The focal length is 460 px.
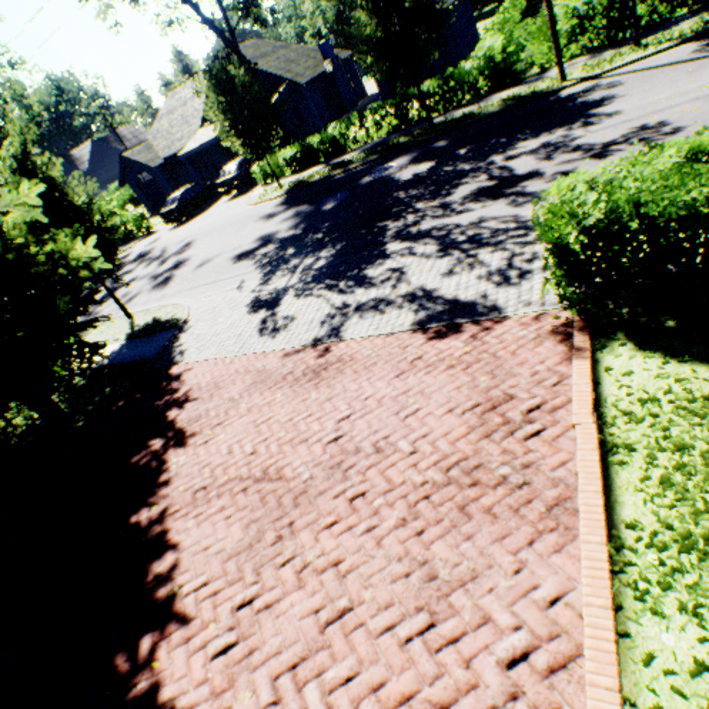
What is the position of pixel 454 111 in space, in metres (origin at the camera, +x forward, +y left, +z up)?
(19.08, -4.24, 10.39)

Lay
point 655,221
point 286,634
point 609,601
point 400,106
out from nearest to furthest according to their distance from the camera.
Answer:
point 609,601
point 286,634
point 655,221
point 400,106

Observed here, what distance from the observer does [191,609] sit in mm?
4718

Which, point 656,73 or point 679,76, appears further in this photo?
point 656,73

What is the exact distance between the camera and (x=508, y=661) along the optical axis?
3.34 m

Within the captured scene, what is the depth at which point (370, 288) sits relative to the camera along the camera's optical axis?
9.70m

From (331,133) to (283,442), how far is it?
66.9 feet

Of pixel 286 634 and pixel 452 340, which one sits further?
pixel 452 340

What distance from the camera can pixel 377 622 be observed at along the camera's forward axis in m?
3.91

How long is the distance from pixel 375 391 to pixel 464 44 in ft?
103

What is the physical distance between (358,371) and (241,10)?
907 inches

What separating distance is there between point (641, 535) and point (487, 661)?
154 cm

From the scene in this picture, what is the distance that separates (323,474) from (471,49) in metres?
35.0

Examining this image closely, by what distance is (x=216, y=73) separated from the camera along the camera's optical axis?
63.9 ft

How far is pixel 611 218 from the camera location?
5.18 meters

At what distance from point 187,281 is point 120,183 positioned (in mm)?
29776

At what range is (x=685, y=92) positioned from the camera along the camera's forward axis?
10.8 m

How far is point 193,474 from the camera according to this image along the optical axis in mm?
6790

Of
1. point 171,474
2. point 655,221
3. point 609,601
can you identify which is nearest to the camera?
point 609,601

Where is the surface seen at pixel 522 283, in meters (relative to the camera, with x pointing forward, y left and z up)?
(7.56, -2.75, 1.19)

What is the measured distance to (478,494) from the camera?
15.1ft

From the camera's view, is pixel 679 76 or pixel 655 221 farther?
pixel 679 76

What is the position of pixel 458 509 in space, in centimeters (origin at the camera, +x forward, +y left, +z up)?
(454, -99, -148)
